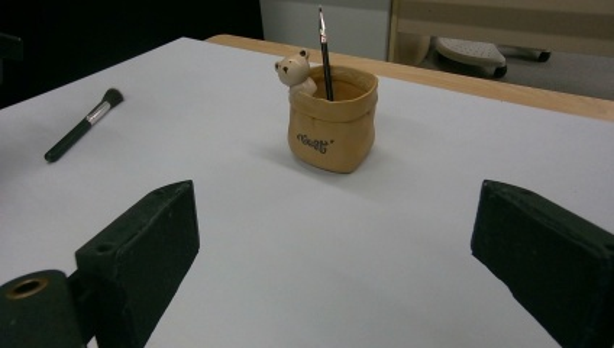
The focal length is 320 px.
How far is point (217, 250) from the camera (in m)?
0.243
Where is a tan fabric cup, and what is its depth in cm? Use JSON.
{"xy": [330, 129], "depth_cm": 26.5}
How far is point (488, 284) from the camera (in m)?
0.204
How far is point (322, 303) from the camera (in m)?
0.204
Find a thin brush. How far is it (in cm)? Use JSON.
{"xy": [113, 97], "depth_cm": 44.1}
